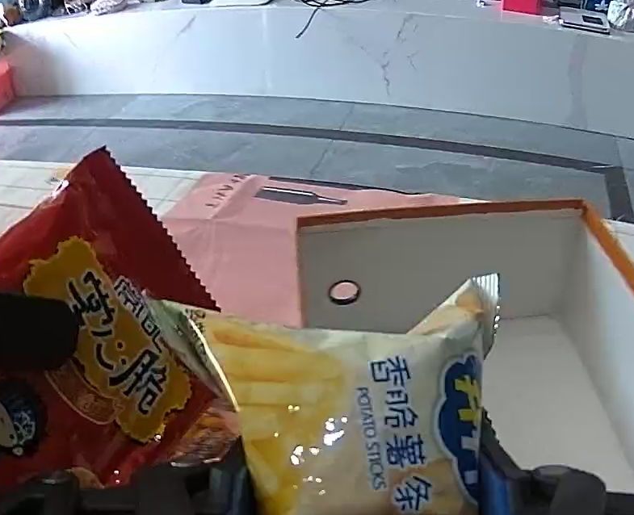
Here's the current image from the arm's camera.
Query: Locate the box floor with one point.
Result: column 551, row 375
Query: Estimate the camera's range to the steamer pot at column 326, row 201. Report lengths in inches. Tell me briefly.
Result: I can't answer that: there isn't a steamer pot in the photo.
